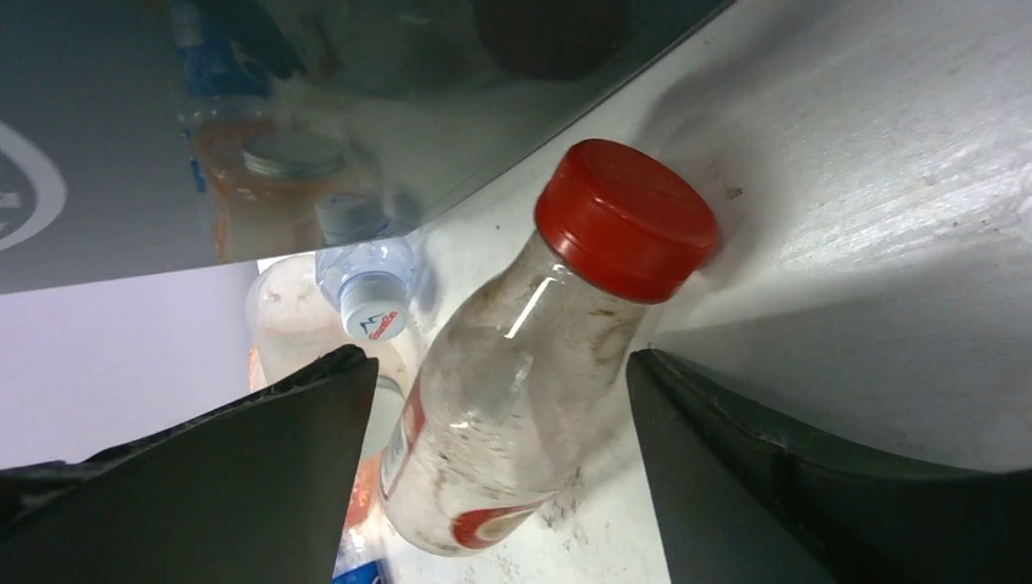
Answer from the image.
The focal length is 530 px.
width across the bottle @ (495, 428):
4.1 cm
